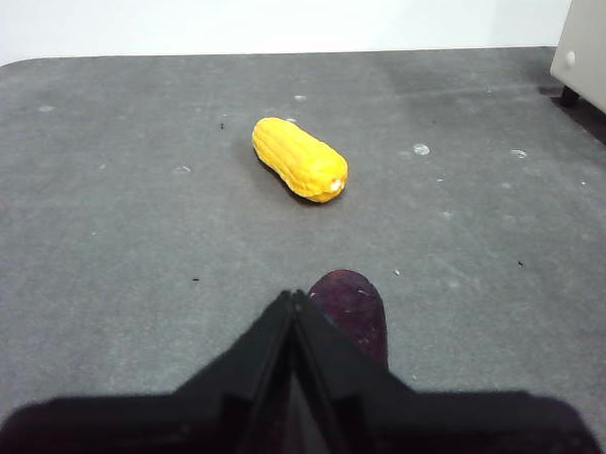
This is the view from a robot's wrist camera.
Teleop check — nudging the hand 38 cm forward, would it still be short of the yellow corn cob? Yes or no?
Answer:
No
Gripper pointing at the yellow corn cob with under 4 cm of offset from its axis? Yes or no?
Answer:
Yes
